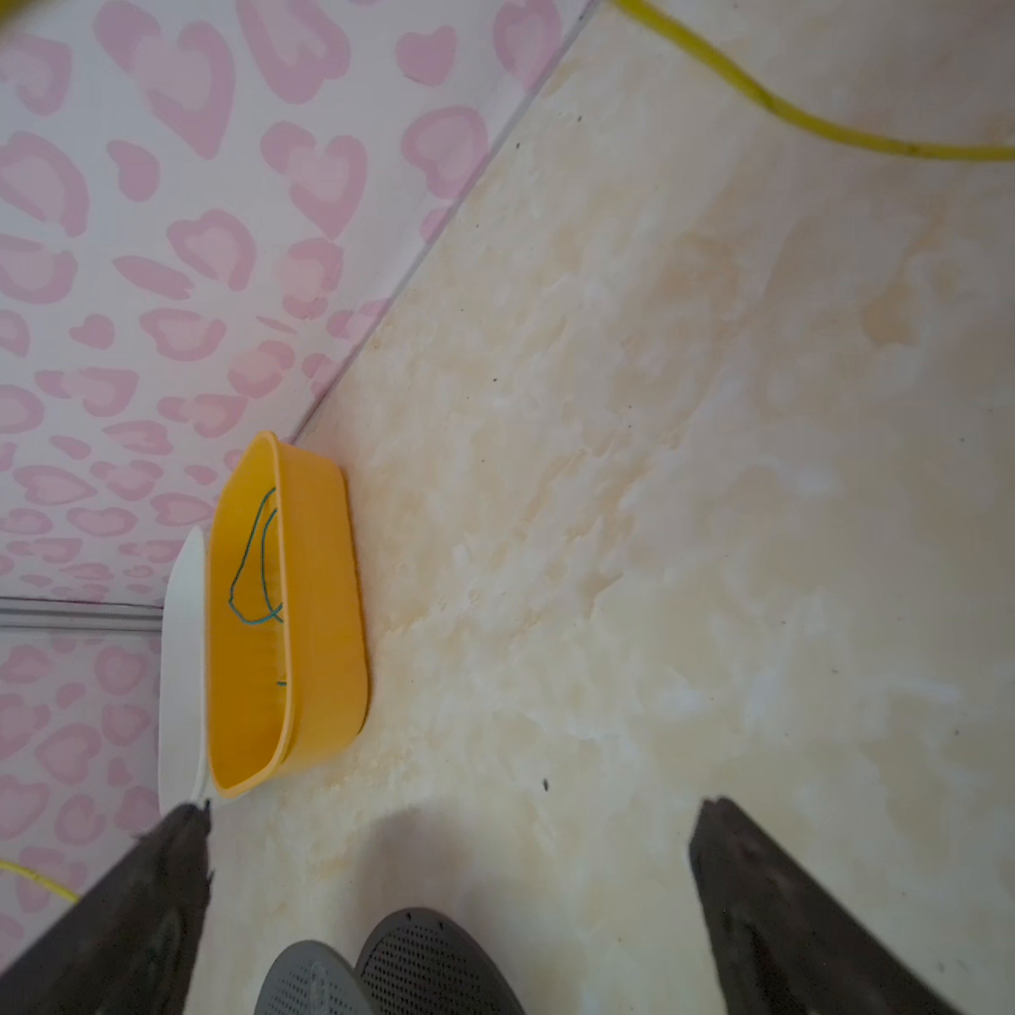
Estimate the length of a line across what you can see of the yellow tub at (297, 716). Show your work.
True span ≈ 21.2 cm
Edge pixels: (284, 444), (288, 771)
Span in the image = √((288 - 284)² + (771 - 444)²) = 327 px
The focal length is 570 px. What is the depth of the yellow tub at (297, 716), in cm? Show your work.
Depth = focal length · true span / span in the image = 570 · 21.2 / 327 = 37.0 cm
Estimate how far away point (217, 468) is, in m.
0.64
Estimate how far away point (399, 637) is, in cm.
37.6
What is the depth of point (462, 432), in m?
0.36
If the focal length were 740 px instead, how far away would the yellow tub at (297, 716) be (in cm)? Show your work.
Depth = focal length · true span / span in the image = 740 · 21.2 / 327 = 48.0 cm
